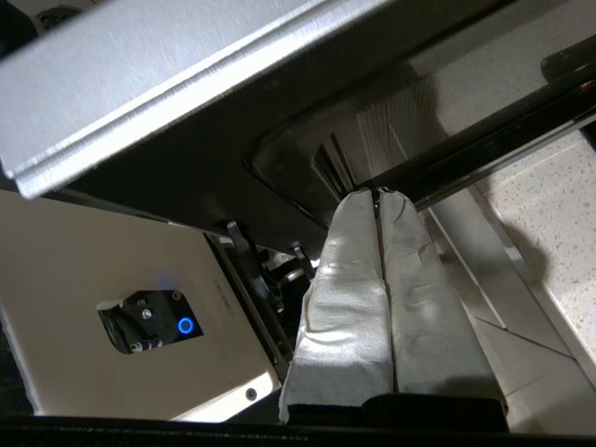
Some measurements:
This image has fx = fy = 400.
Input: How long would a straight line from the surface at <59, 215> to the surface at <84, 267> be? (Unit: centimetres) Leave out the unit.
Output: 3.4
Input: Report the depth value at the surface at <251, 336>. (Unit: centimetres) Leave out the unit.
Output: 37.6
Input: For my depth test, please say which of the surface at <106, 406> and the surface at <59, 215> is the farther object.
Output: surface at <59, 215>
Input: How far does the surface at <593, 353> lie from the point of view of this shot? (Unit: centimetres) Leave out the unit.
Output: 28.0
